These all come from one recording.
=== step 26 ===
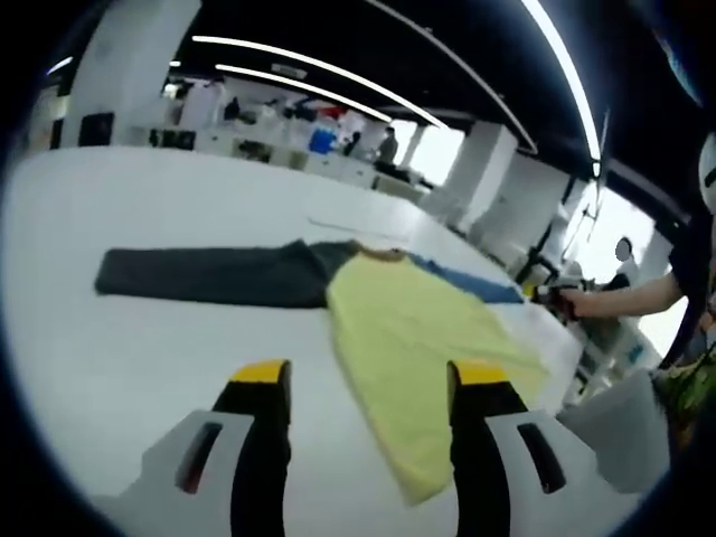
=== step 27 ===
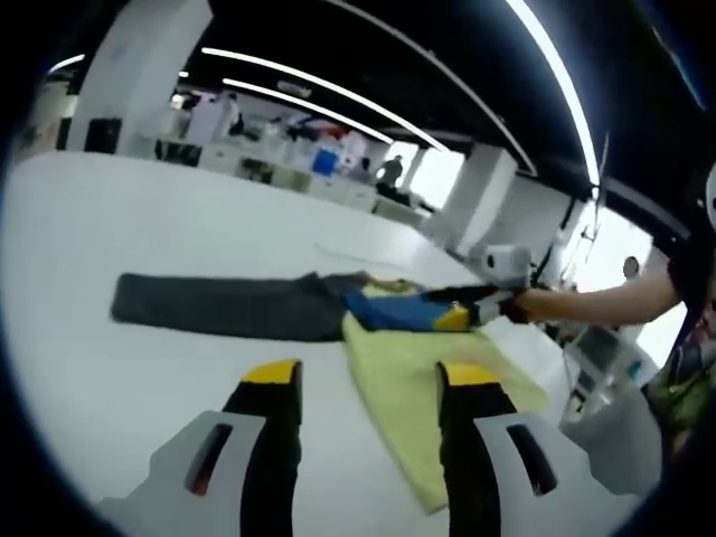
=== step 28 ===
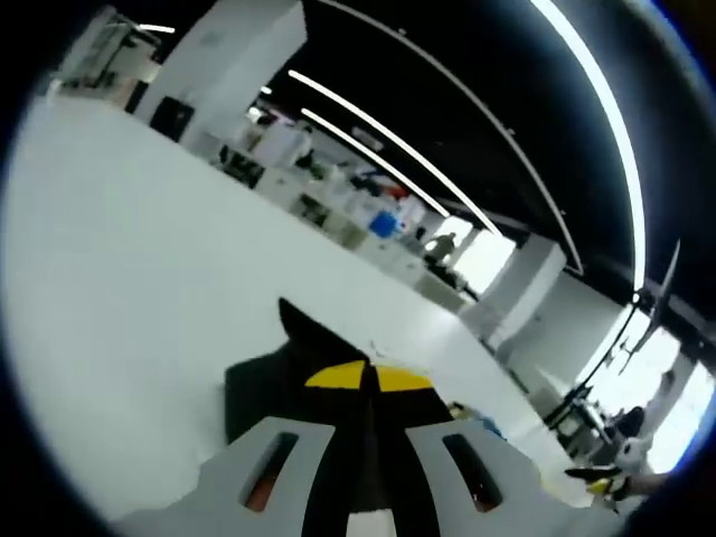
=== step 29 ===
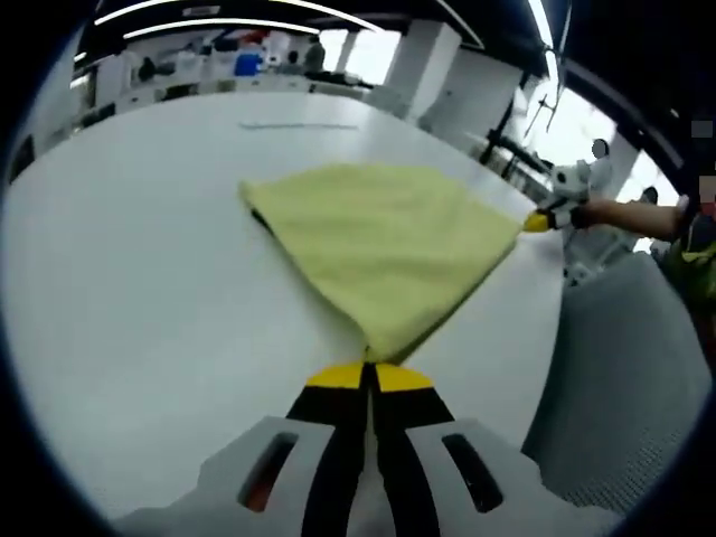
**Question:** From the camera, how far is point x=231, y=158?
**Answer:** Maybe 25.4 centimeters.

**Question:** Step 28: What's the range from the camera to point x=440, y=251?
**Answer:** I'd say 465.7 centimeters.

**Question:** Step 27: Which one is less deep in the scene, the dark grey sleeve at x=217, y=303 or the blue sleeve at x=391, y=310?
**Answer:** That's the dark grey sleeve.

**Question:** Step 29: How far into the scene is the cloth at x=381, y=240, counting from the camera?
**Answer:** Maybe 19.7 centimeters.

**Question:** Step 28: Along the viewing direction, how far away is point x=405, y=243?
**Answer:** Its depth is about 443.6 centimeters.

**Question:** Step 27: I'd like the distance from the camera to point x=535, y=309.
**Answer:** 31.3 centimeters, roughly.

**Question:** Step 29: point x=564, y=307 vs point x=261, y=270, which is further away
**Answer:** point x=564, y=307

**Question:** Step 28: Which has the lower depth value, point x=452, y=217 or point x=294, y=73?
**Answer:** It looks like point x=294, y=73 is nearer.

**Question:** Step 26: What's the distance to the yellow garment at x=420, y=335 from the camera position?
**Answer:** 30.6 centimeters.

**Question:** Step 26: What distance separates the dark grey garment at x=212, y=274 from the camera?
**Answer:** Somewhere near 25.0 centimeters.

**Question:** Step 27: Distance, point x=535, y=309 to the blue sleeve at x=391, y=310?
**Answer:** Looks like 25.1 centimeters.

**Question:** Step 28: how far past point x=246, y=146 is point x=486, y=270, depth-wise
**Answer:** By about 305.5 centimeters.

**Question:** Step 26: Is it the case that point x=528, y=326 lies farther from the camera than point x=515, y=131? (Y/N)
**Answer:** N

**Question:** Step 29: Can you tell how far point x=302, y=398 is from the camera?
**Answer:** That's 7.8 centimeters.

